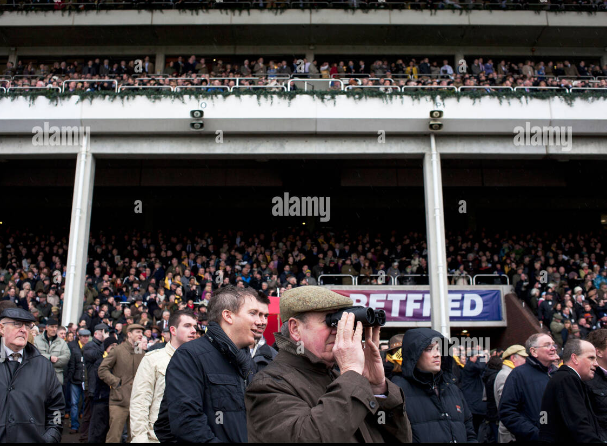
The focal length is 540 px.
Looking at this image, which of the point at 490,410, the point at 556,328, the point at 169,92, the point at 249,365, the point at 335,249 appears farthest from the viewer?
the point at 335,249

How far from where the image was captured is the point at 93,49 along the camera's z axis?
915 inches

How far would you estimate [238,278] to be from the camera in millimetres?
15677

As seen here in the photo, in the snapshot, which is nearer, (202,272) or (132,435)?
(132,435)

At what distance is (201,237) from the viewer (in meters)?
19.8

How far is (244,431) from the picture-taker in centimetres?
299

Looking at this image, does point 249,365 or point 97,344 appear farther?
point 97,344

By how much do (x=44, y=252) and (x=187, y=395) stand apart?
1760 centimetres

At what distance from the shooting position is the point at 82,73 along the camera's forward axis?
877 inches

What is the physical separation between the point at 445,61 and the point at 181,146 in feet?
38.7

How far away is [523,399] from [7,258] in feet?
58.2

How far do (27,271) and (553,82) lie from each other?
57.7 ft

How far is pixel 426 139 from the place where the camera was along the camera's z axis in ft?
52.2

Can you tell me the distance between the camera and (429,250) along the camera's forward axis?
15.6 meters

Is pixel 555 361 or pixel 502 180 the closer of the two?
pixel 555 361

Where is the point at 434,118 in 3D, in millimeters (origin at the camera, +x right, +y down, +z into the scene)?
(3668, -2926, 15242)

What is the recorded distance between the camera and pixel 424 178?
15.9 meters

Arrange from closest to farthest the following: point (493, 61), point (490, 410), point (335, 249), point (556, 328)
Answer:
point (490, 410), point (556, 328), point (335, 249), point (493, 61)

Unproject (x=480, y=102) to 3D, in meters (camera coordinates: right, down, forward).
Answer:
(4.97, -3.38, 15.32)

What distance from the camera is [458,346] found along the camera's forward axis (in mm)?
9889

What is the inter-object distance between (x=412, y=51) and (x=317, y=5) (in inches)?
178

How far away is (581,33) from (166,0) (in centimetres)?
1696

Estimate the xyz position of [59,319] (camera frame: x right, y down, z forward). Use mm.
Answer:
(-6510, 2579, 14396)
